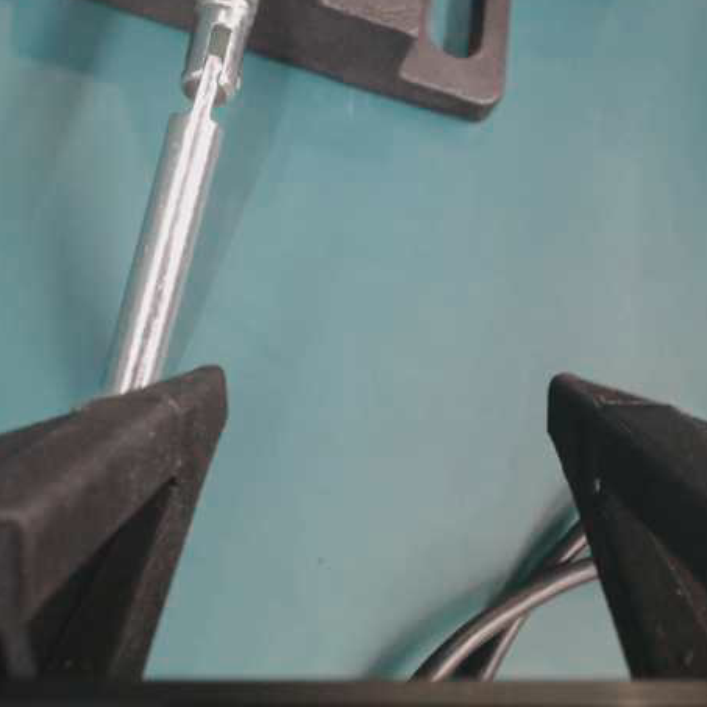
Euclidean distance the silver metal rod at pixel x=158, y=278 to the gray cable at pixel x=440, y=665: 9.9 cm.
